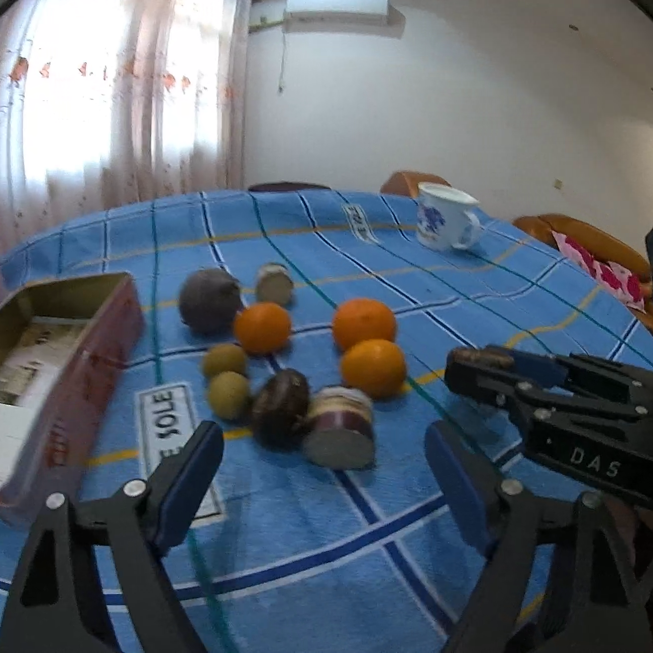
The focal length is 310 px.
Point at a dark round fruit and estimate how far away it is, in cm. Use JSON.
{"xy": [281, 407], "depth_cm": 13.7}
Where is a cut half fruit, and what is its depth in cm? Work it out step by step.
Pixel: (339, 433)
Opposite edges: (309, 427), (373, 427)
Size in pixels = 373 - 309 = 64 px
Physical size ≈ 2.9 cm
Depth = focal length * physical size / size in pixels = 310 * 2.9 / 64 = 14.0 cm
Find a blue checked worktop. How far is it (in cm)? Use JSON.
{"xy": [432, 282], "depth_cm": 33.0}
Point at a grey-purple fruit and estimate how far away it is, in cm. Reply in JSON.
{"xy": [209, 307], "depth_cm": 20.5}
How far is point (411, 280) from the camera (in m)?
0.330
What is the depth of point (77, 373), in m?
0.127
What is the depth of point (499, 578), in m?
0.040
